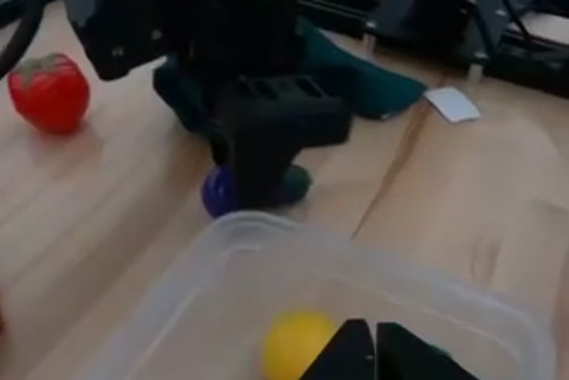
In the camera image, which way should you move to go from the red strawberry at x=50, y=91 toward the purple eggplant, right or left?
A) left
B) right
B
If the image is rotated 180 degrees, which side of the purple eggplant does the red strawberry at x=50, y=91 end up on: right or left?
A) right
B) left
A
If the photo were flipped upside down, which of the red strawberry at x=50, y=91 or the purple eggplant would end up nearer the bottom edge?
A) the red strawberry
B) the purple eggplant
A
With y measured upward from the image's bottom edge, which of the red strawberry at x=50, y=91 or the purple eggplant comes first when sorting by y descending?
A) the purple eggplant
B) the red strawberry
B
